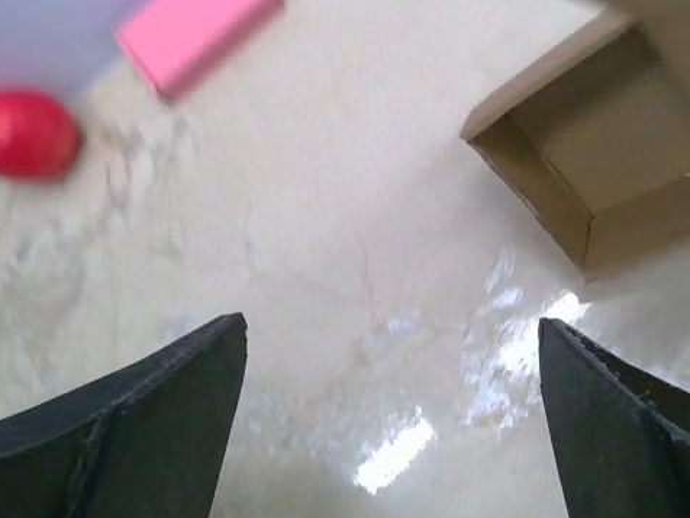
**Q: lateral offset of the box near <213, 5> from the end effector's fingertips. In cm, please. Number only. Positive means right.**
-15.9

**how far is the box near <213, 5> in front of gripper along the direction its pointing
In cm, please. Number only.**
36.9

